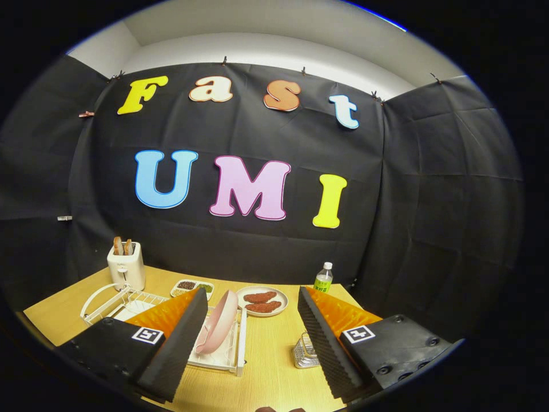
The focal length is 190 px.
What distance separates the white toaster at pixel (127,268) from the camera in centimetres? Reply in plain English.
Around 43.7 cm.

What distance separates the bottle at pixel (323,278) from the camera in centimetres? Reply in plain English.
Around 57.9 cm.

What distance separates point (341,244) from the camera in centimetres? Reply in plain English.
Around 96.3 cm.

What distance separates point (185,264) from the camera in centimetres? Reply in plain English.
Around 77.6 cm.

